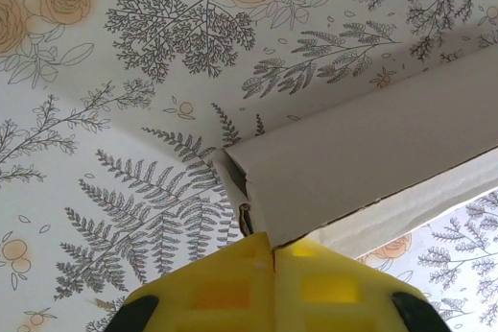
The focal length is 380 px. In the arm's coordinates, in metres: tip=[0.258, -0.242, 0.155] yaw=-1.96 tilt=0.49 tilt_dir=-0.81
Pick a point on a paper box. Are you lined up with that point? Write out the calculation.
Paper box: at (328, 182)
Going straight down, the gripper lands at: (226, 169)
Offset right in the picture ≈ 0.016 m
Offset up in the picture ≈ 0.015 m (as if seen from straight overhead; perspective puts the point's pixel below the landing spot)
Picture right, in the arm's axes = (cos(yaw), sin(yaw)) = (cos(-1.96), sin(-1.96)) = (-0.379, -0.925)
Picture up, in the arm's axes = (-sin(yaw), cos(yaw)) = (0.925, -0.379)
Move = offset right × picture right + offset up × picture up = 0.016 × (-0.379, -0.925) + 0.015 × (0.925, -0.379) = (0.008, -0.020) m
Goal = tip + move = (0.258, -0.242) + (0.008, -0.020) = (0.266, -0.262) m
Distance to move = √(0.008² + (-0.020)²) = 0.022 m
Lined up (within 0.02 m)? 0.022 ≥ 0.02, so no
